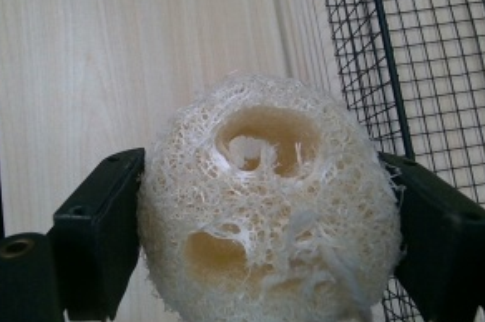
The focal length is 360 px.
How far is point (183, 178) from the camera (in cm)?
7.8
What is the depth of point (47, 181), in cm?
24.7
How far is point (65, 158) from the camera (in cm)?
24.9
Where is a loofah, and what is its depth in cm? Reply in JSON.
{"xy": [268, 214], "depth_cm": 7.4}
